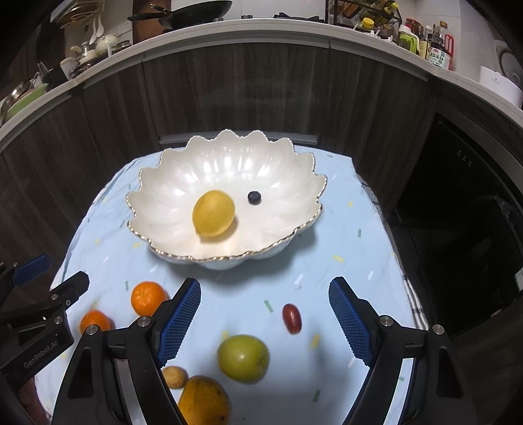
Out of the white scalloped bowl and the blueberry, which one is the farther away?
the white scalloped bowl

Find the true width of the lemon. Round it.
5 centimetres

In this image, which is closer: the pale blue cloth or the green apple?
the green apple

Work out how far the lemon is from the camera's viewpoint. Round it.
24 centimetres

